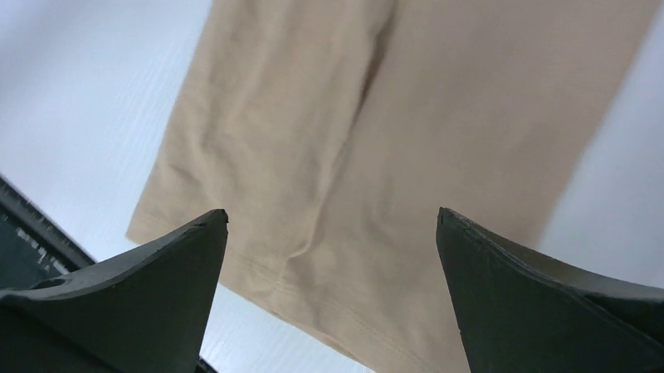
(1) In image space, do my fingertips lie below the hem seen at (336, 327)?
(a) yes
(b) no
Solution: (b) no
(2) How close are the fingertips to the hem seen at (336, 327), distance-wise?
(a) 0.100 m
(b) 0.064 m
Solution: (a) 0.100 m
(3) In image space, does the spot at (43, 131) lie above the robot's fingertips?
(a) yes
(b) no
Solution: (a) yes
